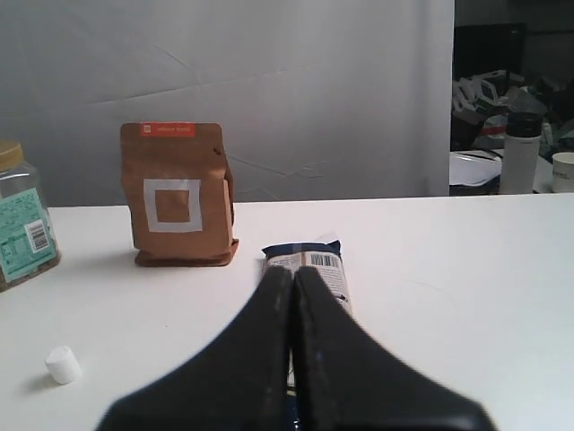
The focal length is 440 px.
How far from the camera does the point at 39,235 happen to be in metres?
0.565

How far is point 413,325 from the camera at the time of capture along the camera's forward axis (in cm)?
44.5

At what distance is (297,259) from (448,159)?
605 mm

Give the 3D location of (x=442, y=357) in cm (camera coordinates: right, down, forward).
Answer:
(14.2, 14.5, 40.4)

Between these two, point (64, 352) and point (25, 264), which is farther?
point (25, 264)

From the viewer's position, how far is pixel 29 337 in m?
0.463

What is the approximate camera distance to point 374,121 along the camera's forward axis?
961mm

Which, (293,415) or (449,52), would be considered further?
(449,52)

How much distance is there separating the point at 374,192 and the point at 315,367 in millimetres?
989

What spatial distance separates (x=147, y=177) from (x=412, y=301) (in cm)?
34.3

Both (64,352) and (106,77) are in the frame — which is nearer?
(64,352)

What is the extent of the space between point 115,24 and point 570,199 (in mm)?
879

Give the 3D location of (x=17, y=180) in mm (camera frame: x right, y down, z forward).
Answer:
(-319, -21, 530)

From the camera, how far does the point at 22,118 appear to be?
0.970 meters

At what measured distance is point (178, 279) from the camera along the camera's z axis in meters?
0.548

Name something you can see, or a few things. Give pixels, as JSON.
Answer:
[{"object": "long pasta packet", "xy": [316, 262]}]

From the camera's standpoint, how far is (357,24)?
2.889 feet

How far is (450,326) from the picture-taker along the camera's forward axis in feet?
1.453
